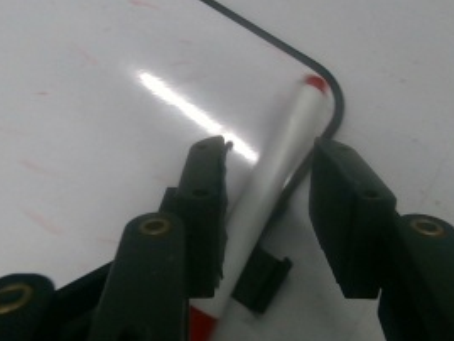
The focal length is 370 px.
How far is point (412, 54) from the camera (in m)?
0.143
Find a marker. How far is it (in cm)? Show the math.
Pixel: (287, 146)
Opposite edges: (234, 208), (264, 223)
Size in the image = sqrt((264 - 234)^2 + (223 - 208)^2) = 34 px
Actual size: about 1.0 cm
Distance from the camera = focal length * actual size / size in the image = 370 * 1.0 / 34 = 10.9 cm
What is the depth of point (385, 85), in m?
0.137
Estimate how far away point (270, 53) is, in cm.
13.6
